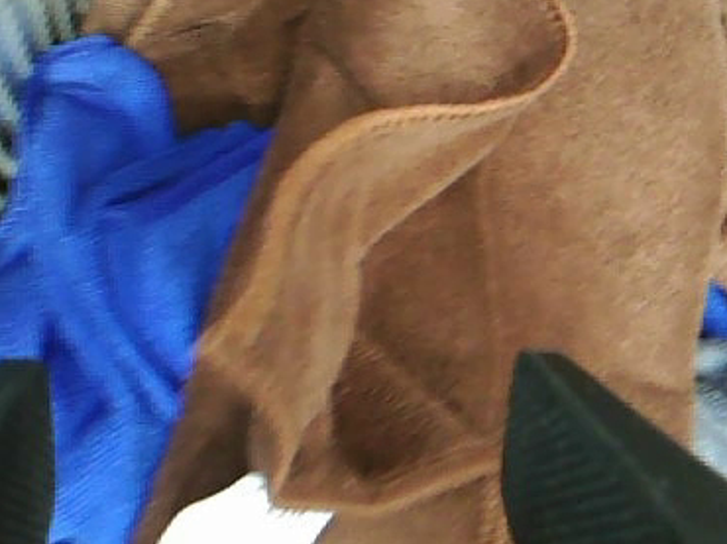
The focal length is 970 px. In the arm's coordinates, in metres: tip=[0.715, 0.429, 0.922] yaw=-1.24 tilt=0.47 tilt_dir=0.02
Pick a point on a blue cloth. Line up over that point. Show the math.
Blue cloth: pixel (103, 273)
Spot straight below the gripper: (240, 392)
Error right in the image ≈ -0.022 m
Error up in the image ≈ 0.017 m
Image right, in the arm's axes = (cos(yaw), sin(yaw)) = (cos(-1.24), sin(-1.24)) = (0.325, -0.946)
Image up, in the arm's axes = (-sin(yaw), cos(yaw)) = (0.946, 0.325)
Move = error right × image right + error up × image up = -0.022 × (0.325, -0.946) + 0.017 × (0.946, 0.325) = (0.009, 0.026) m
Goal = tip + move = (0.715, 0.429) + (0.009, 0.026) = (0.724, 0.455) m
Length of the move = √(0.009² + 0.026²) = 0.028 m
Lined up already (within 0.02 m)? 0.028 ≥ 0.02, so no
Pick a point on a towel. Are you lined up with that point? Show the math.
Towel: pixel (476, 193)
Spot straight below the gripper: (240, 392)
Error right in the image ≈ 0.074 m
Error up in the image ≈ 0.038 m
Image right, in the arm's axes = (cos(yaw), sin(yaw)) = (cos(-1.24), sin(-1.24)) = (0.325, -0.946)
Image up, in the arm's axes = (-sin(yaw), cos(yaw)) = (0.946, 0.325)
Move = error right × image right + error up × image up = 0.074 × (0.325, -0.946) + 0.038 × (0.946, 0.325) = (0.060, -0.058) m
Goal = tip + move = (0.715, 0.429) + (0.060, -0.058) = (0.775, 0.371) m
Length of the move = √(0.060² + (-0.058)²) = 0.083 m
Lined up (within 0.02 m)? 0.083 ≥ 0.02, so no
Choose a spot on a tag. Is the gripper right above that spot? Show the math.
Tag: pixel (240, 541)
Spot straight below the gripper: (240, 392)
Error right in the image ≈ 0.007 m
Error up in the image ≈ -0.035 m
Image right, in the arm's axes = (cos(yaw), sin(yaw)) = (cos(-1.24), sin(-1.24)) = (0.325, -0.946)
Image up, in the arm's axes = (-sin(yaw), cos(yaw)) = (0.946, 0.325)
Move = error right × image right + error up × image up = 0.007 × (0.325, -0.946) + (-0.035) × (0.946, 0.325) = (-0.031, -0.018) m
Goal = tip + move = (0.715, 0.429) + (-0.031, -0.018) = (0.684, 0.411) m
Length of the move = √((-0.031)² + (-0.018)²) = 0.036 m
Lined up (within 0.02 m)? 0.036 ≥ 0.02, so no
